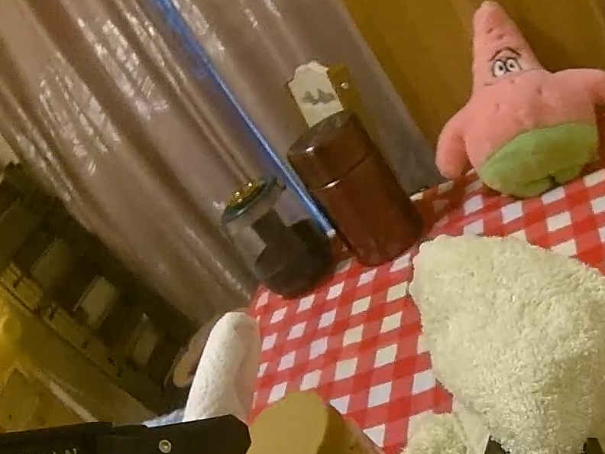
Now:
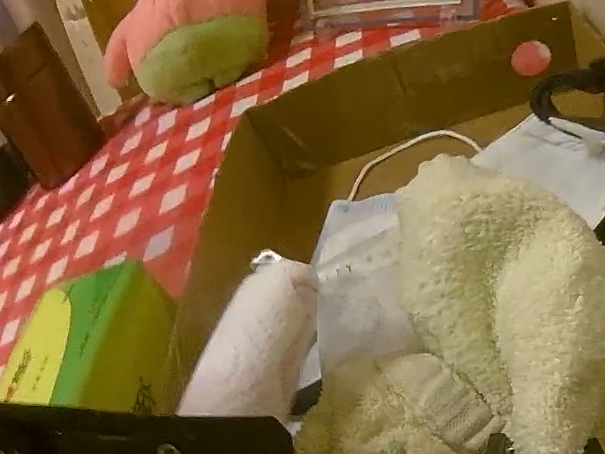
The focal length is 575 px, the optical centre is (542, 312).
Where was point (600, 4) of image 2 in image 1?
out of view
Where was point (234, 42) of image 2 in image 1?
[579, 146]
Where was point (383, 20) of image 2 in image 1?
out of view
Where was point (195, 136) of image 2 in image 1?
[559, 227]
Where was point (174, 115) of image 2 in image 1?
[519, 206]
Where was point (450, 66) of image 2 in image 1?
out of view
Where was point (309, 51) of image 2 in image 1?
out of view
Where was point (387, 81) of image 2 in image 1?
out of view
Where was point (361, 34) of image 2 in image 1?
out of view
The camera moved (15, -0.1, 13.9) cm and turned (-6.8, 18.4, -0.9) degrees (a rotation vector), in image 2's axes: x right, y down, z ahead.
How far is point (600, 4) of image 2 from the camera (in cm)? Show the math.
Match in image 1: out of view, so can't triangulate
Depth by eye ≈ 27.7 cm
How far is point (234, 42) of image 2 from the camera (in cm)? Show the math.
Match in image 1: (579, 146)
Lens distortion: too large to triangulate
Depth by eye ≈ 46.9 cm
